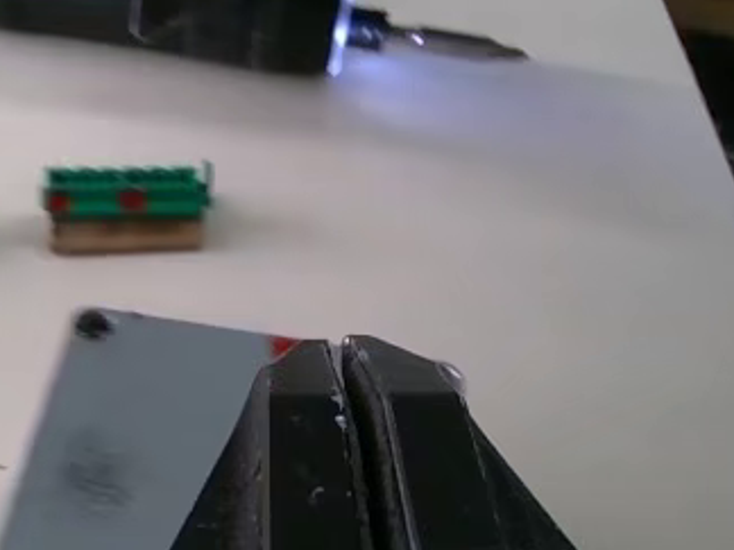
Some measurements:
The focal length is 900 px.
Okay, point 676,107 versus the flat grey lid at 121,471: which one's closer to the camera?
Looks like the flat grey lid at 121,471.
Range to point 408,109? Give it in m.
The camera is 0.327m from point 408,109.
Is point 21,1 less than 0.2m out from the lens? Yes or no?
No.
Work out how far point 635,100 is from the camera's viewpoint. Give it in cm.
Depth: 35.9cm.
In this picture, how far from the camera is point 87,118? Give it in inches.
It's roughly 11.4in from the lens.
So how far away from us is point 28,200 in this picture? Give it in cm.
26.2cm, roughly.
